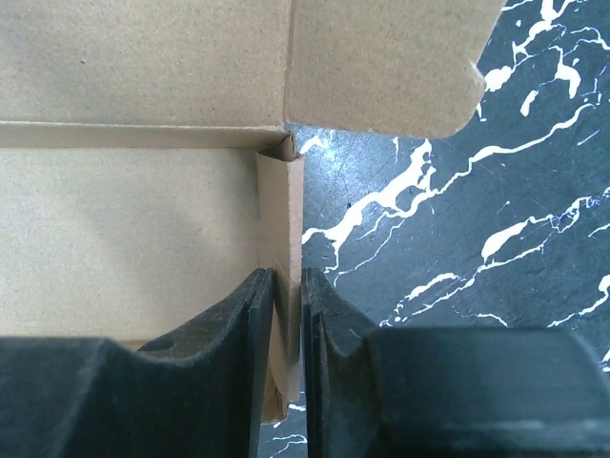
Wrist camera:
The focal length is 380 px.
tool tip to the box at (143, 204): 6.6 centimeters
